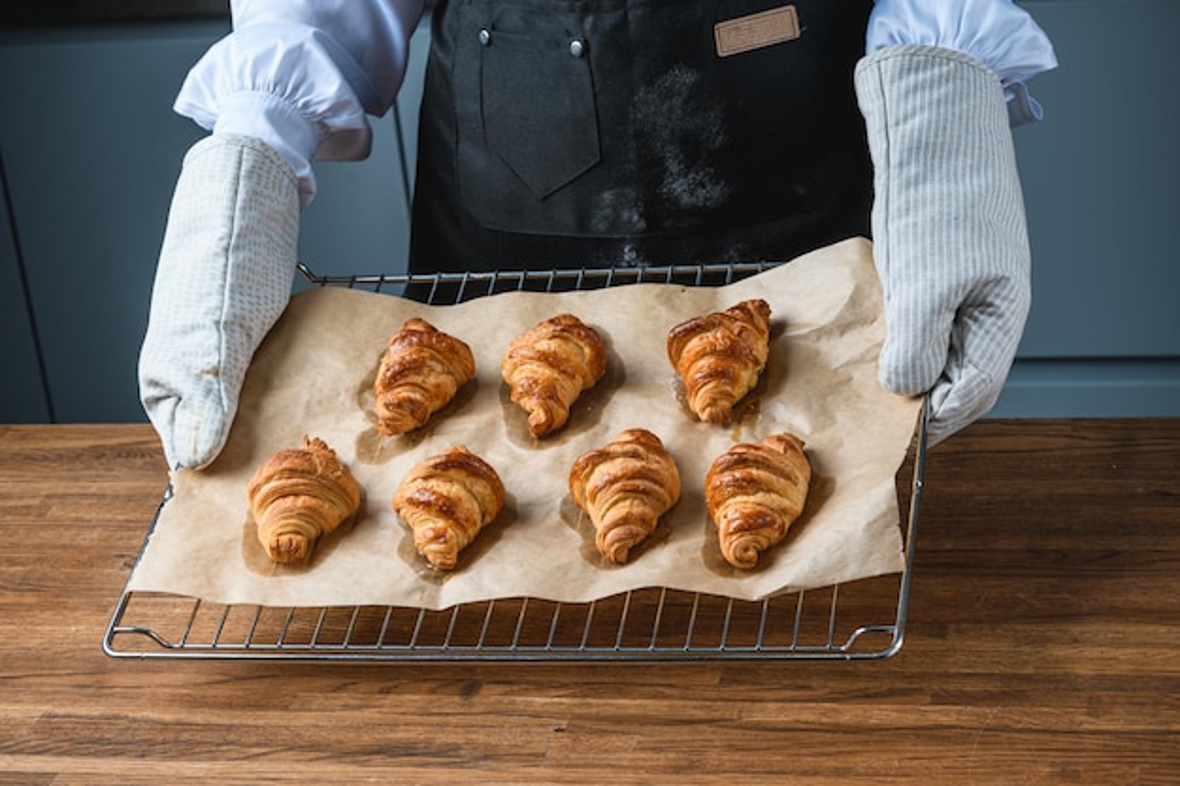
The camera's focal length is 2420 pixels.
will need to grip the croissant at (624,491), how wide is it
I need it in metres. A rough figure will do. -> roughly 0.06 metres
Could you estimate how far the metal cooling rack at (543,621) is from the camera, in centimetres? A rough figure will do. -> roughly 140 centimetres
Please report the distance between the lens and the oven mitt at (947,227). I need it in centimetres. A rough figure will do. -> roughly 146 centimetres
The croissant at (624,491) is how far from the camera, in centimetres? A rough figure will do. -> roughly 139 centimetres
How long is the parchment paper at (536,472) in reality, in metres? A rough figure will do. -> roughly 0.47 metres
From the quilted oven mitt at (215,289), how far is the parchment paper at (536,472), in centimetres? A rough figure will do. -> roughly 25 centimetres
